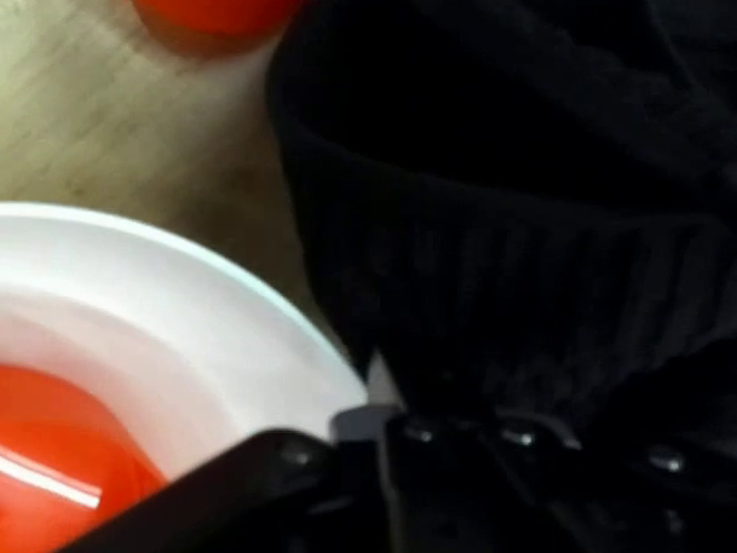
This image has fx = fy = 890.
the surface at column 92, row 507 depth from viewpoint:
22 centimetres
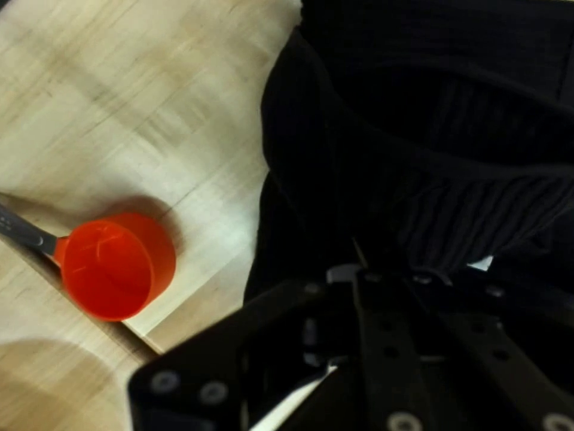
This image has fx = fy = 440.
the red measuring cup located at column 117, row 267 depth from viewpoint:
30 centimetres
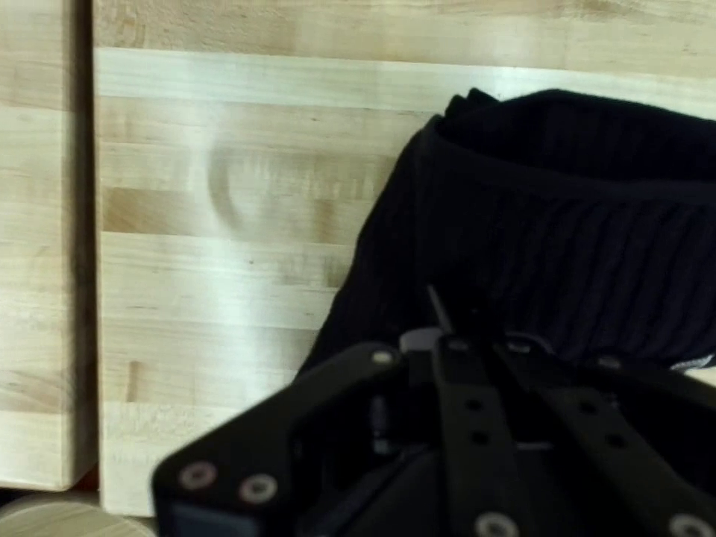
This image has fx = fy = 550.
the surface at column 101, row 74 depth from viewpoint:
31 centimetres
